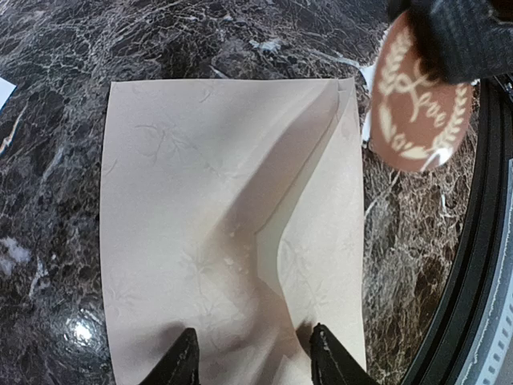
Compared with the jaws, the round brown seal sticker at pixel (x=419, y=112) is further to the right in the image.
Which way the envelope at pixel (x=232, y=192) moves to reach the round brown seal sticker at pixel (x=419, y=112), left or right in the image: right.
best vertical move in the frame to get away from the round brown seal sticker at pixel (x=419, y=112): down
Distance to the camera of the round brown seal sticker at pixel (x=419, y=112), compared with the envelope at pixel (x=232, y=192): closer.
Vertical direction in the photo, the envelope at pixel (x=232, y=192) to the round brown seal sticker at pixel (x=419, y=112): up.
